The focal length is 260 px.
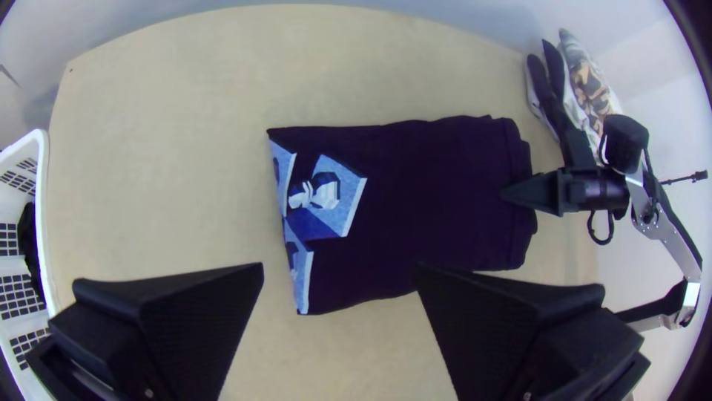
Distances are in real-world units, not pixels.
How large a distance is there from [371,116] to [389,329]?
0.255 m

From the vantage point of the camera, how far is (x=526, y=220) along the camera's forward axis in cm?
28.0

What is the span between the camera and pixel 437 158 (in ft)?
0.915

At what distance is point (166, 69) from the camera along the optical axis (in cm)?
23.8

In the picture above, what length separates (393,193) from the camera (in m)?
0.263

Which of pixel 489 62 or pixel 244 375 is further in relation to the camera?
pixel 489 62

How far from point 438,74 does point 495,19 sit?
0.391 metres

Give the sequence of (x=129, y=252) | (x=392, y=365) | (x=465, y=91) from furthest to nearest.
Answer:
(x=465, y=91) > (x=392, y=365) > (x=129, y=252)

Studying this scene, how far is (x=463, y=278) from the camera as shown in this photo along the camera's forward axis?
72 mm

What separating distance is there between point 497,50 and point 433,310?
0.577 meters

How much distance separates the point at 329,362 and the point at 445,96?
1.278 feet

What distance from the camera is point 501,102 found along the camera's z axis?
37.1cm

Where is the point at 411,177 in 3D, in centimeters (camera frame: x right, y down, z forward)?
(8.1, -3.1, 27.1)

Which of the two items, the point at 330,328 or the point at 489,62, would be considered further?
the point at 489,62

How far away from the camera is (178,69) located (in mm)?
242

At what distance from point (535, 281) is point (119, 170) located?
25.81 inches

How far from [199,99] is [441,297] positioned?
0.300 m

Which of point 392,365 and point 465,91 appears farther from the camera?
point 465,91

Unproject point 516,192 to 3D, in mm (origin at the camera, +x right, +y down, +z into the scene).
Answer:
(213, -15, 252)

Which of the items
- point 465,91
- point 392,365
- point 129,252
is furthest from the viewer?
point 465,91

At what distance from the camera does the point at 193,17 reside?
25.2cm

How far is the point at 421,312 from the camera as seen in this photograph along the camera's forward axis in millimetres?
286

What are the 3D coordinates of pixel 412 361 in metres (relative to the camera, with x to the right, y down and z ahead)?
(0.096, 0.201, 0.276)
